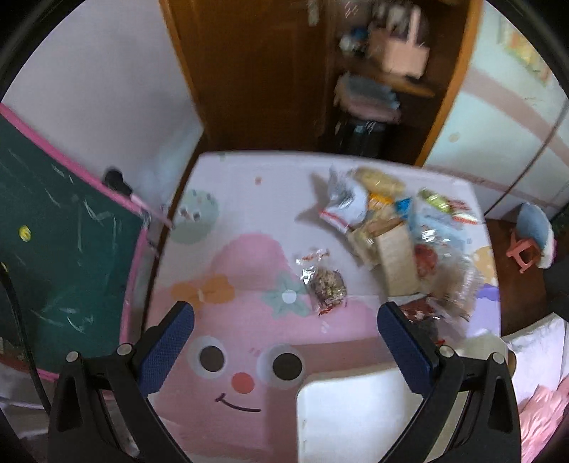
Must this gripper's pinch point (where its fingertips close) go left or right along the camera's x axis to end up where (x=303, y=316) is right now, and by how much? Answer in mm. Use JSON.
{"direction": "right", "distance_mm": 30}

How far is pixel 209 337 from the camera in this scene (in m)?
0.298

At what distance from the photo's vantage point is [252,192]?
39.9 centimetres

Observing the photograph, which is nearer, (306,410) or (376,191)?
(306,410)

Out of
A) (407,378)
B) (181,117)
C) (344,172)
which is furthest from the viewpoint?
(181,117)

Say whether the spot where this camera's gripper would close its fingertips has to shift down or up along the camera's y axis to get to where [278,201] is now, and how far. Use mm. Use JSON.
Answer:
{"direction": "up", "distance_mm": 107}

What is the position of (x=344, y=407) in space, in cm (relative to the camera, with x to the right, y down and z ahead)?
(8.7, 23.6, 23.6)

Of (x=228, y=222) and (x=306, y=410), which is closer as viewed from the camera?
(x=306, y=410)

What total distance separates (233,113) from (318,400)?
155.9 cm

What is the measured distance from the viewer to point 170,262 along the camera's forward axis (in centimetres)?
35.4

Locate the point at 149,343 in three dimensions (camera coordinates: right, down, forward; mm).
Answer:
(-53, 41, 69)

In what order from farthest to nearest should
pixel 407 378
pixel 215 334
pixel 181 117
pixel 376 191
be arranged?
pixel 181 117, pixel 376 191, pixel 215 334, pixel 407 378

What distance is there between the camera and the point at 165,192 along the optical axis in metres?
1.088

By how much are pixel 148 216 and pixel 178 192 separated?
2.370 ft

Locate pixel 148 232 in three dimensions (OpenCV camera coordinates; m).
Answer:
(-0.395, -0.026, 0.555)

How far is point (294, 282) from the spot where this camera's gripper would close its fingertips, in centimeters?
19.7

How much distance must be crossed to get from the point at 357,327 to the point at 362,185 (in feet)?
0.770

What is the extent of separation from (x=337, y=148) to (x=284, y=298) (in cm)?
108.5

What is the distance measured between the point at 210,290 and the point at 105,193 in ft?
1.343

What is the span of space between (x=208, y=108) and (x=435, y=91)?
135.1cm

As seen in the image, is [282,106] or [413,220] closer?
[413,220]

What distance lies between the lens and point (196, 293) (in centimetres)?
32.8

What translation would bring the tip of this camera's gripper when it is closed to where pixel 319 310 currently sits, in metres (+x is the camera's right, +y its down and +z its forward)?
(0.054, 0.065, 0.174)

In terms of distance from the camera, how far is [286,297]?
1.041 feet

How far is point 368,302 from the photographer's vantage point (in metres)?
0.303

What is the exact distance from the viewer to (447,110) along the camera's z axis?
1.631 ft

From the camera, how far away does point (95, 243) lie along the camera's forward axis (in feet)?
1.287
